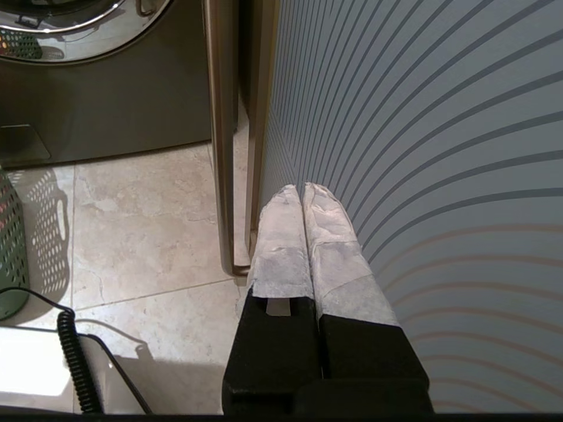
depth of the spot at pixel (311, 81):
31.8 centimetres
the spot at pixel (14, 243) to the spot at pixel (311, 81) dist:
68.5 centimetres
distant one of the spot at pixel (463, 108), the spot at pixel (74, 351):
the spot at pixel (74, 351)
est. distance the spot at pixel (74, 351) to the spot at pixel (156, 135):
56.3 centimetres
